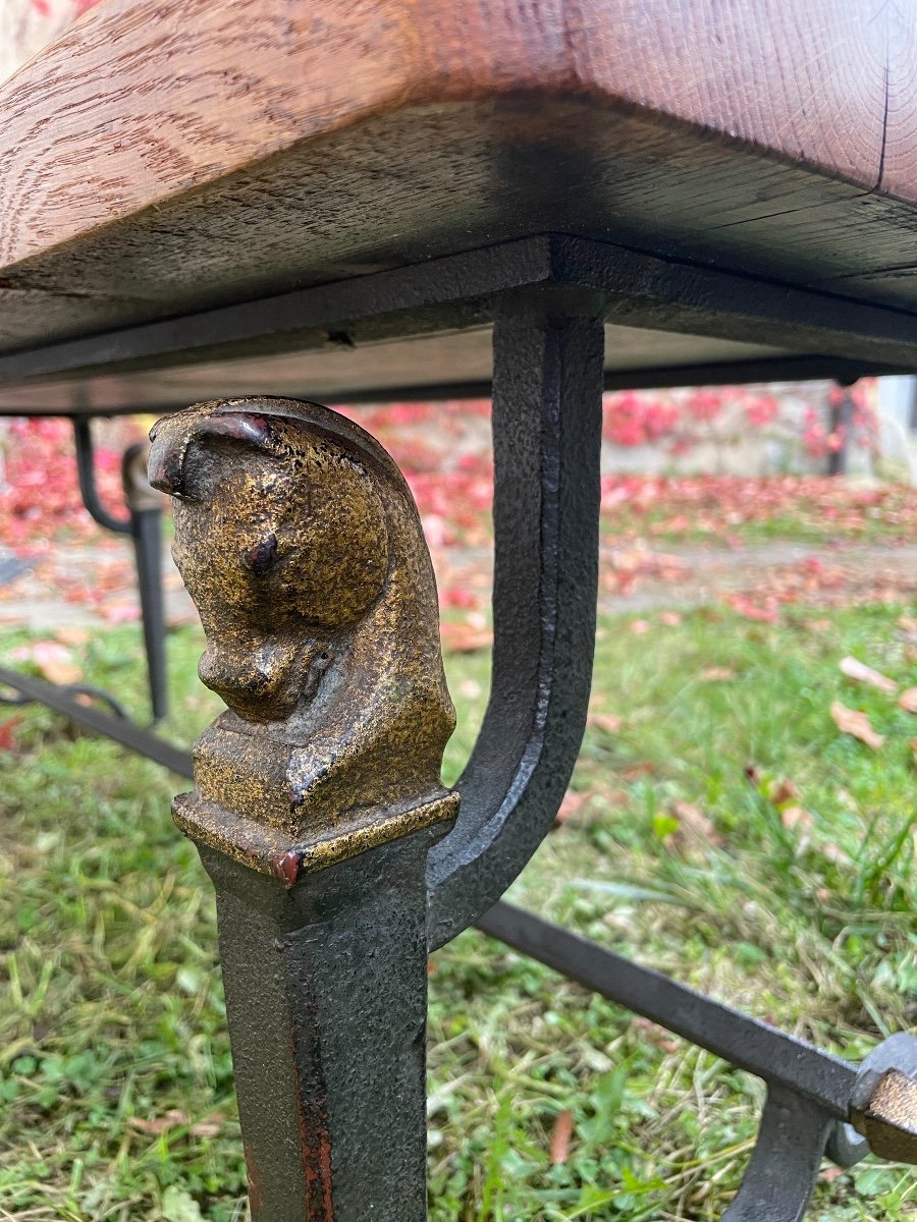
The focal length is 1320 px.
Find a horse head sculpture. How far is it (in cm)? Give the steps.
Location: (304, 633)
Opposite edges: (267, 398), (340, 856)
Size in the image = sqrt((340 - 267)**2 + (856 - 398)**2) = 464 px
Actual size ~ 8.0 cm
Depth = focal length * actual size / size in the image = 1320 * 8.0 / 464 = 22.8 cm
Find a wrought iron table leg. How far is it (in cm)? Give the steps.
Location: (316, 790)
Opposite edges: (279, 399), (346, 1218)
Size in the image = sqrt((346 - 279)**2 + (1218 - 399)**2) = 822 px
Actual size ~ 14.5 cm
Depth = focal length * actual size / size in the image = 1320 * 14.5 / 822 = 23.3 cm
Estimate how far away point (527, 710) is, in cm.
26.7
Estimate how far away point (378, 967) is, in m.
0.240
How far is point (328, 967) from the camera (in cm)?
23.2
